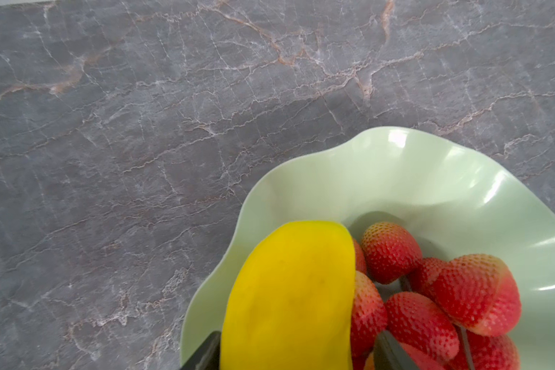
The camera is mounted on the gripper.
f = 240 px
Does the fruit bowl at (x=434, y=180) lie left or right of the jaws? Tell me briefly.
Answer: Right, judging by the image.
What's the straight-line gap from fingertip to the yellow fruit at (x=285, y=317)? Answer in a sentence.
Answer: It's 20 mm.
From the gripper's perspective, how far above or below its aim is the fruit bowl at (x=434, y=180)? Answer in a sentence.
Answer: Jog 34 mm up.
